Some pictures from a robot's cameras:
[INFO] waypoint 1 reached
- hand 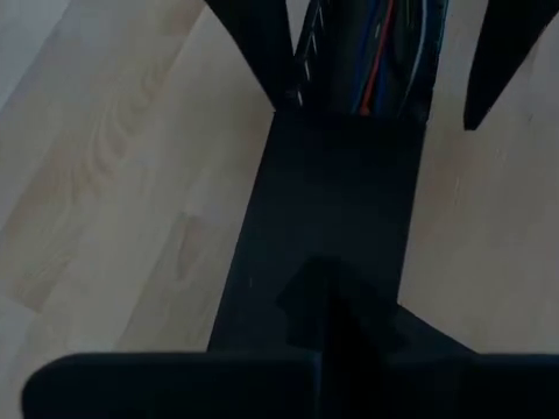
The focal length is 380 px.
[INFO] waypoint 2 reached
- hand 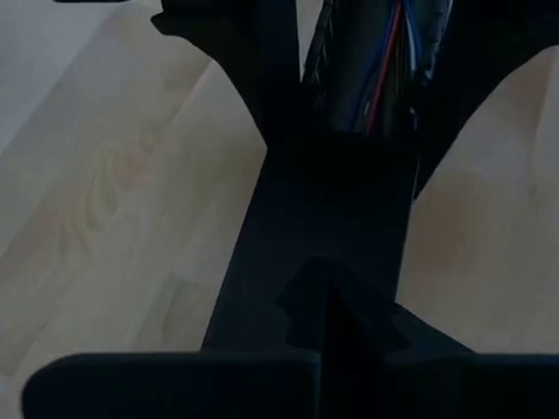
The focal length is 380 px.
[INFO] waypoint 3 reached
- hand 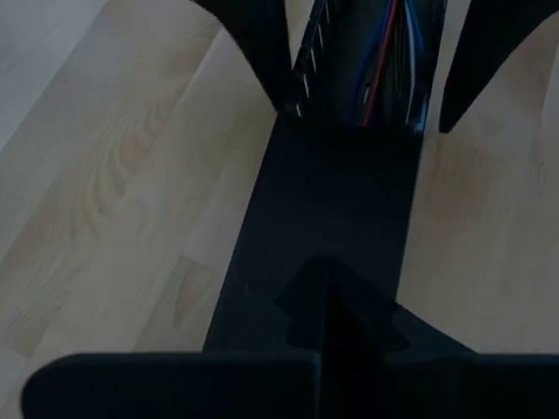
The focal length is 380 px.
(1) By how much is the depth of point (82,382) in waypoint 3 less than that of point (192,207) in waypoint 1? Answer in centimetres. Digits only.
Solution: 12.9
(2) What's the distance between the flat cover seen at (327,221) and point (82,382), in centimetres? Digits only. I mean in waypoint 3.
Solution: 8.5
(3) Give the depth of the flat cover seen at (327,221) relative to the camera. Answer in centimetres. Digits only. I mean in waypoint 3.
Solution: 11.3
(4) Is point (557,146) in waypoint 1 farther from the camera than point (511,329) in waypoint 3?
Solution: Yes
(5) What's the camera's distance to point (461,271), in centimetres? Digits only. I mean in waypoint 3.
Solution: 12.3
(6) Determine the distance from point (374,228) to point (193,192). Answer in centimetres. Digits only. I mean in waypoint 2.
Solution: 9.4
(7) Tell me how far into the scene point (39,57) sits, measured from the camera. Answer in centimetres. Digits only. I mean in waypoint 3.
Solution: 17.9
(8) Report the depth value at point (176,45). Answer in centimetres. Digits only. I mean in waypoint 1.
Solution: 18.2
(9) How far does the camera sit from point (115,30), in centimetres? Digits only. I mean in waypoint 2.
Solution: 22.0
